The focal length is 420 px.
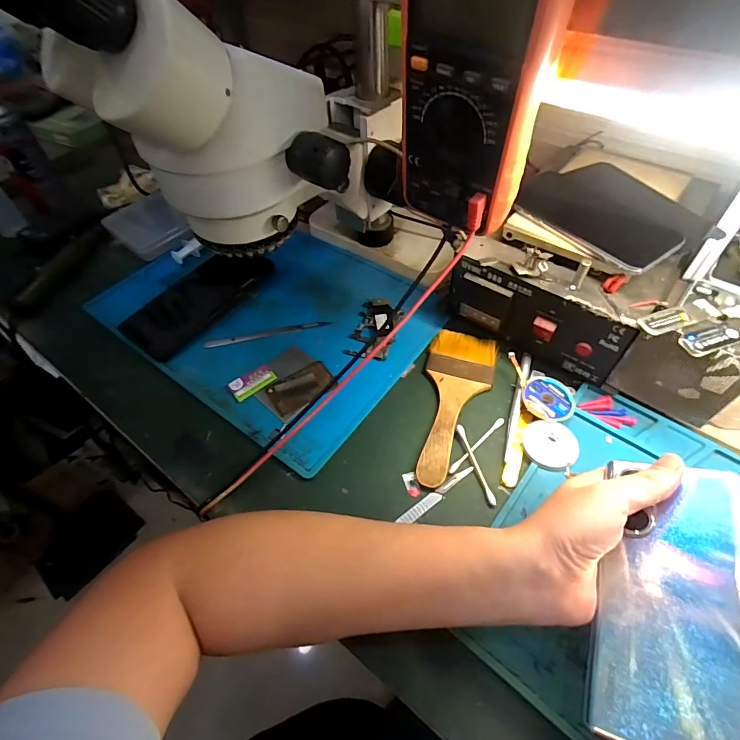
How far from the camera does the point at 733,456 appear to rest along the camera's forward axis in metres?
0.335

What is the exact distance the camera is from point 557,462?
13.30 inches

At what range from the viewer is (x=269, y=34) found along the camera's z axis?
30.20 inches

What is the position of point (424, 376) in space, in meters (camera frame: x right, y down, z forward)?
(0.052, 0.006, 0.401)

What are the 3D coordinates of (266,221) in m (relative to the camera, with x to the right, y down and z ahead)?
(-0.079, -0.113, 0.320)

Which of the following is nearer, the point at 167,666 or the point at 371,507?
the point at 167,666

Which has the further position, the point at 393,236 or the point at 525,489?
the point at 393,236

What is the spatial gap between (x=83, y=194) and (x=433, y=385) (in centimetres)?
62.1

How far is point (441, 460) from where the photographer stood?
345 millimetres

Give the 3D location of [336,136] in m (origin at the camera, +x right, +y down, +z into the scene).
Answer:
(-0.029, -0.204, 0.368)

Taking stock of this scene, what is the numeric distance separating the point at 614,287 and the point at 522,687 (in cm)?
29.2

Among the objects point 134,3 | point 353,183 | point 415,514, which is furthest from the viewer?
point 353,183

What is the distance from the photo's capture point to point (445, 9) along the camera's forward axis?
8.96 inches

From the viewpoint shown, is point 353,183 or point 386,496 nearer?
point 386,496

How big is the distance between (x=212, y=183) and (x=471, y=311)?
0.814ft

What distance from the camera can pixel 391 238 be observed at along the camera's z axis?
0.507 meters

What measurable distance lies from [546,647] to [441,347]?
252 millimetres

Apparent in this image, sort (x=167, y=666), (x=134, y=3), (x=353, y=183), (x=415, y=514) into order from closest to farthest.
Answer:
(x=134, y=3), (x=167, y=666), (x=415, y=514), (x=353, y=183)

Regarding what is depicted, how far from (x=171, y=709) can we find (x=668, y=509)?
12.20 inches

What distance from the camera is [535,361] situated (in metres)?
0.404

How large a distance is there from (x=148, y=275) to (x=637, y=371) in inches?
20.88

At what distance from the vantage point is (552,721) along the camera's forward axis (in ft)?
0.807

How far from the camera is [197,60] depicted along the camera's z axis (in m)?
0.215
